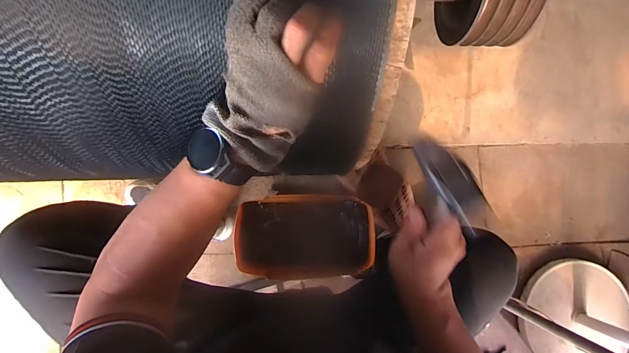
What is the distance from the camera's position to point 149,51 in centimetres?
31.4

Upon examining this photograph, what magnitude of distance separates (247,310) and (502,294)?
41.0 centimetres

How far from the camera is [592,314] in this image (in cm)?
91.6

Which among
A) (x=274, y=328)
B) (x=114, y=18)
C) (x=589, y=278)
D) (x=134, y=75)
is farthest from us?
(x=589, y=278)

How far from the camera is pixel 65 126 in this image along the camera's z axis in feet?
1.208

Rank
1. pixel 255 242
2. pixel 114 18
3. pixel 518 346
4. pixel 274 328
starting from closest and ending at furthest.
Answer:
1. pixel 114 18
2. pixel 255 242
3. pixel 274 328
4. pixel 518 346

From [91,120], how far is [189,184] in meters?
0.139

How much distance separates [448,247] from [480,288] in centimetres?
20.3

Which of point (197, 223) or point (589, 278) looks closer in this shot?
point (197, 223)

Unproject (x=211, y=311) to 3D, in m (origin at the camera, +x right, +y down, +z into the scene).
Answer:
(-0.170, 0.224, 0.558)

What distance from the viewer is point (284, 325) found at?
1.977ft

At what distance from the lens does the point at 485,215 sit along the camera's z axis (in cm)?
95.1

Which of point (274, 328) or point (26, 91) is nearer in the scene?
point (26, 91)

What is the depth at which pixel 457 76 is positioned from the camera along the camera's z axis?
968 millimetres

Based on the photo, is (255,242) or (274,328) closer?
(255,242)

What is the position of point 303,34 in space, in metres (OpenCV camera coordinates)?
(-0.008, -0.106, 0.252)

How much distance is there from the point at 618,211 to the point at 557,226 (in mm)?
198

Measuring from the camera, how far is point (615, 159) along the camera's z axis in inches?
38.82

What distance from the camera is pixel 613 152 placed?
0.983 metres

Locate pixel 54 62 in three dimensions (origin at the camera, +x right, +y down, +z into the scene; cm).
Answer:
(-24.1, -10.6, 31.3)

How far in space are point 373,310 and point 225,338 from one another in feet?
0.850

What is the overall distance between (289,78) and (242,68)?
4.0 centimetres

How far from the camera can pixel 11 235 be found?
0.438m
